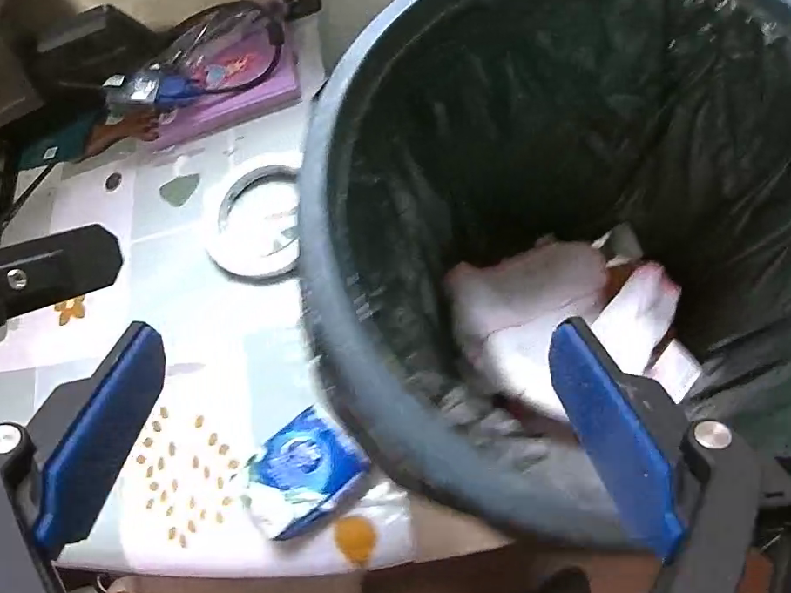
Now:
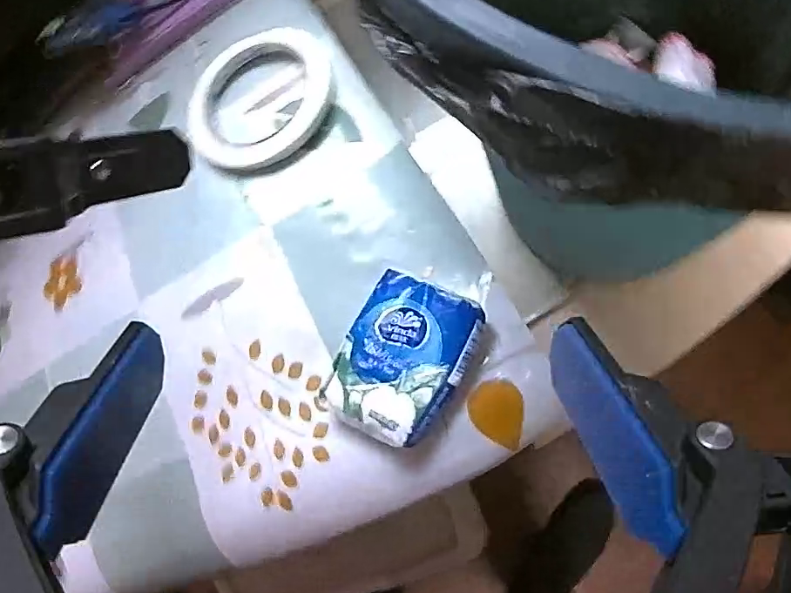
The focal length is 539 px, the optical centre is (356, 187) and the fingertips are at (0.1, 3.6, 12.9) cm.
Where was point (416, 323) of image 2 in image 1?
[314, 456]
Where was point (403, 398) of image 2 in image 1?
[287, 505]
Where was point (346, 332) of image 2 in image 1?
[264, 441]
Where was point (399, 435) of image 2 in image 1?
[273, 530]
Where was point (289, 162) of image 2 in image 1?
[273, 281]
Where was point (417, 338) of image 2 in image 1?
[311, 467]
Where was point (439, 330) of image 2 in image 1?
[329, 468]
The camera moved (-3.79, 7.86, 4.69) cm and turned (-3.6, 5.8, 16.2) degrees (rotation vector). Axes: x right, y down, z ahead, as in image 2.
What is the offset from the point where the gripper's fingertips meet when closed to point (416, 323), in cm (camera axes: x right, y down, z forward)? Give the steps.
In image 1: (314, 456)
Lens distortion: too large to triangulate
Depth by eye ≈ 24.1 cm
Right of the camera ≈ 2.8 cm
Down from the camera ≈ 6.3 cm
Offset = (right, down, depth) − fingertips = (2.8, 6.3, 24.1) − (0.1, 3.6, 12.9) = (2.7, 2.7, 11.2) cm
Between the fingers? no
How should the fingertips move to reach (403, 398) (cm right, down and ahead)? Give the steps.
In image 1: (287, 505)
Lens distortion: large, but it mostly cancels out here
Without the rotation = (287, 505) rotated by (3.6, -5.8, -16.2) degrees = (320, 478)
Parallax in x = 320 − 403 = -83 px
Pixels from centre = 320 − 356 = -36 px
Depth = (focal length × move right − pixels from centre × move ahead) / parallax = (539 × (-3.79) − (-36) × 4.69) / (-83) = (-2042.81 − (-168.84)) / (-83) = -1873.97 / (-83) = 22.6 cm
Right of the camera ≈ 2.1 cm
Down from the camera ≈ 9.3 cm
Offset = (right, down, depth) − fingertips = (2.1, 9.3, 22.6) − (0.1, 3.6, 12.9) = (2.0, 5.7, 9.7) cm
Between the fingers? no
